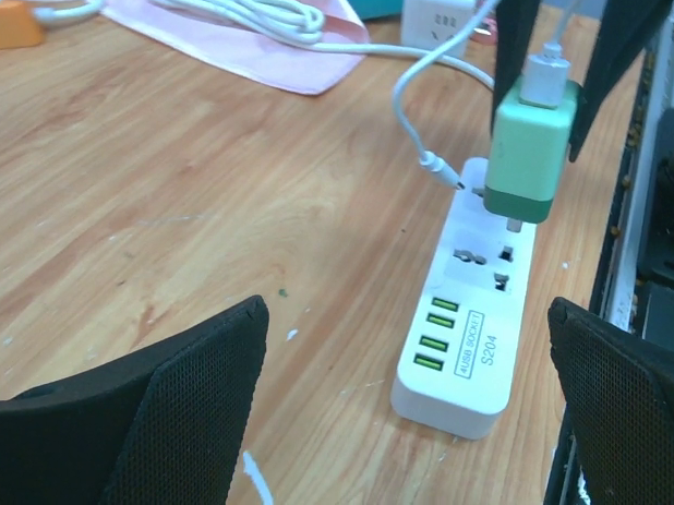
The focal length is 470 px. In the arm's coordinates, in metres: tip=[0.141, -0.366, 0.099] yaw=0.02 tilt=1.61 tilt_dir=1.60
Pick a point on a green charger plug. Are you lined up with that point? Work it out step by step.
Green charger plug: at (527, 158)
Going straight down, the gripper lands at: (387, 418)
Gap right in the picture ≈ 0.039 m
Gap up in the picture ≈ 0.051 m
Picture right, in the arm's axes = (cos(yaw), sin(yaw)) = (cos(0.02), sin(0.02)) = (1.000, 0.020)
Picture up, in the arm's axes = (-sin(yaw), cos(yaw)) = (-0.020, 1.000)
Move = gap right × picture right + gap up × picture up = 0.039 × (1.000, 0.020) + 0.051 × (-0.020, 1.000) = (0.038, 0.052) m
New position = tip + move = (0.141, -0.366) + (0.038, 0.052) = (0.179, -0.314) m
Distance to move = √(0.038² + 0.052²) = 0.064 m
Lined up (within 0.02 m)? 0.064 ≥ 0.02, so no
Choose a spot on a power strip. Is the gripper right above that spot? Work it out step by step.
Power strip: at (453, 382)
Going straight down, the gripper lands at: (387, 418)
Gap right in the picture ≈ 0.025 m
Gap up in the picture ≈ 0.005 m
Picture right, in the arm's axes = (cos(yaw), sin(yaw)) = (cos(0.02), sin(0.02)) = (1.000, 0.020)
Picture up, in the arm's axes = (-sin(yaw), cos(yaw)) = (-0.020, 1.000)
Move = gap right × picture right + gap up × picture up = 0.025 × (1.000, 0.020) + 0.005 × (-0.020, 1.000) = (0.025, 0.005) m
New position = tip + move = (0.141, -0.366) + (0.025, 0.005) = (0.166, -0.361) m
Distance to move = √(0.025² + 0.005²) = 0.025 m
Lined up (within 0.02 m)? 0.025 ≥ 0.02, so no
